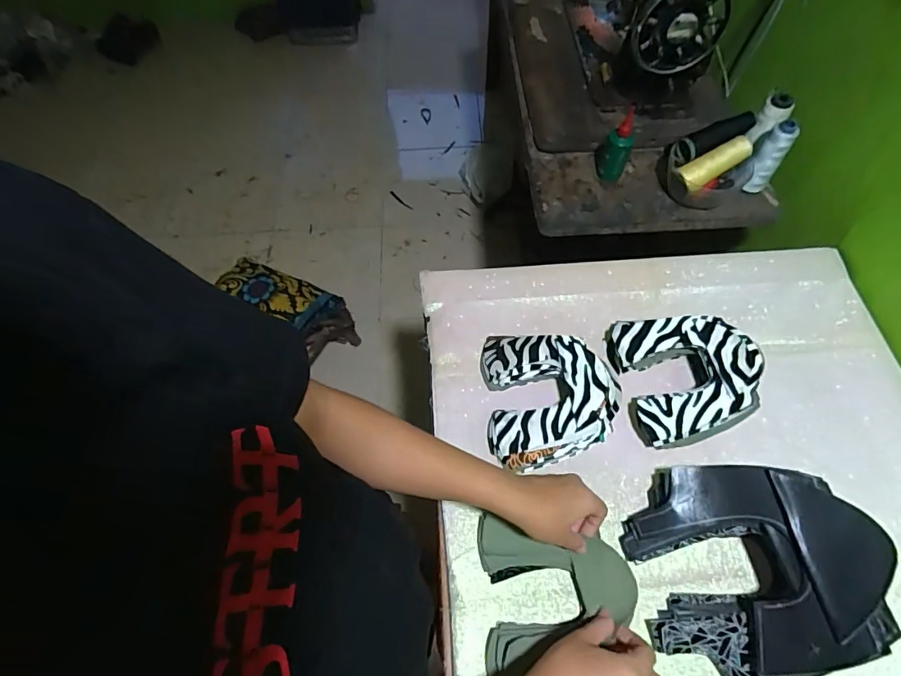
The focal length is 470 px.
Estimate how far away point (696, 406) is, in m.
0.552
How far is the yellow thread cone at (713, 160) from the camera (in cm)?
73.8
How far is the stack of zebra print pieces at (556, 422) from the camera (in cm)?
58.7
